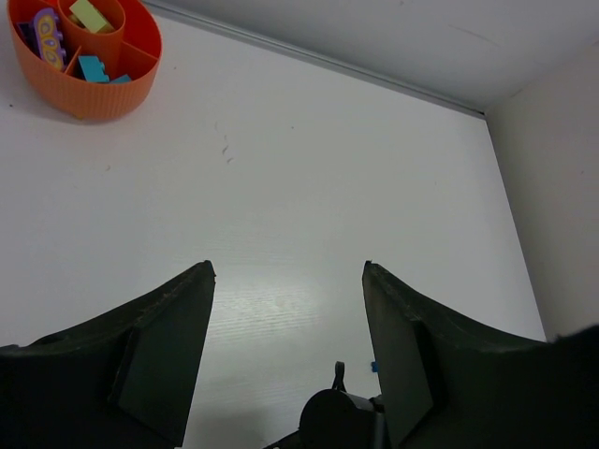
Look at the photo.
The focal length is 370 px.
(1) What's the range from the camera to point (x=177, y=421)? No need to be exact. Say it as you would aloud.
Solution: eleven centimetres
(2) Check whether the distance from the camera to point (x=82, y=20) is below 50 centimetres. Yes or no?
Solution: yes
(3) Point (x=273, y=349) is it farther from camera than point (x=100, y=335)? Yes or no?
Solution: yes
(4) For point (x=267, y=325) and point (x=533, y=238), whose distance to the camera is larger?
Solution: point (x=533, y=238)
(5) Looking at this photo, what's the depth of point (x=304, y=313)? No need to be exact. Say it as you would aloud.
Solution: fifty-four centimetres
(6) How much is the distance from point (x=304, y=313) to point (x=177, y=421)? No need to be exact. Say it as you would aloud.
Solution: forty-four centimetres
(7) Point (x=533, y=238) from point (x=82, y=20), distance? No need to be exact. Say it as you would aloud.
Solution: one hundred three centimetres
